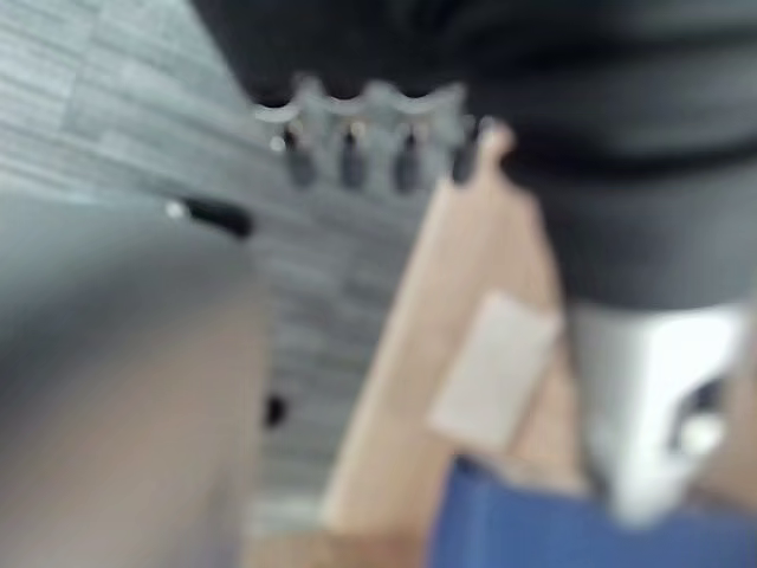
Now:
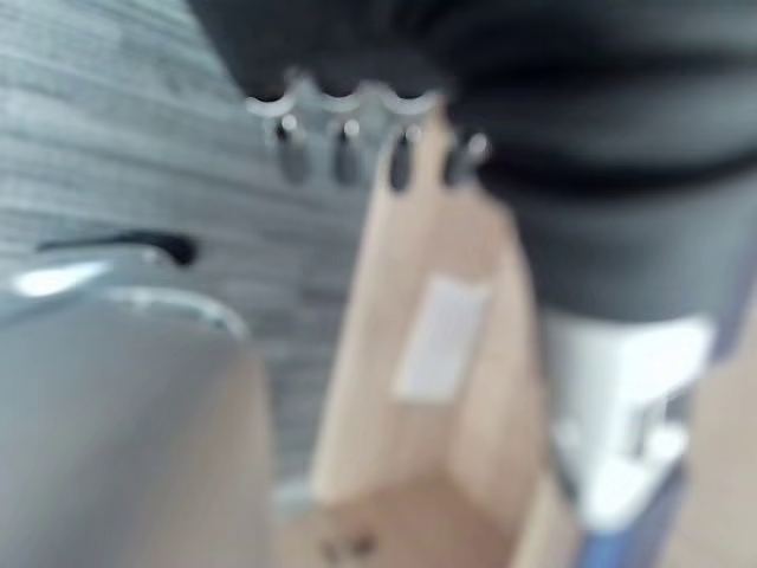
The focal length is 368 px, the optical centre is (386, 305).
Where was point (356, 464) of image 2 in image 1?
[375, 494]
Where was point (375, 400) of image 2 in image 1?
[408, 422]
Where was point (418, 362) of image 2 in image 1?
[464, 390]
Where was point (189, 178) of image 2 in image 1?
[258, 153]
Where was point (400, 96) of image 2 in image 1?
on the gripper
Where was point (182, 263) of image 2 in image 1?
[239, 233]
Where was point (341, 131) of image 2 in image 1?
on the gripper
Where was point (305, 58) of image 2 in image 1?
on the gripper
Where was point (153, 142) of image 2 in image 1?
[233, 117]
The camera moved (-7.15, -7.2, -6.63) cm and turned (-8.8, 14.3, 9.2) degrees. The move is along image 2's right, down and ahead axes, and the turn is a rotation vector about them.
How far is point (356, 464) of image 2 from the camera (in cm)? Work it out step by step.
In image 1: (375, 494)
Lens distortion: small
With the camera's turn undone = (375, 494) rotated by (8.8, -14.3, -9.2) degrees = (310, 438)
Shift in x = 310 - 356 = -46 px
Pixels from centre = 310 - 386 = -76 px
Depth = (focal length × move right - pixels from centre × move ahead) / shift = (368 × (-7.15) - (-76) × (-6.63)) / (-46) = (-2631.2 - 503.88) / (-46) = -3135.08 / (-46) = 68.2 cm
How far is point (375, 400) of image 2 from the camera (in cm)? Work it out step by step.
In image 1: (408, 422)
Lens distortion: small
With the camera's turn undone = (408, 422) rotated by (8.8, -14.3, -9.2) degrees = (330, 366)
Shift in x = 330 - 375 = -45 px
Pixels from centre = 330 - 386 = -56 px
Depth = (focal length × move right - pixels from centre × move ahead) / shift = (368 × (-7.15) - (-56) × (-6.63)) / (-45) = (-2631.2 - 371.28) / (-45) = -3002.48 / (-45) = 66.7 cm
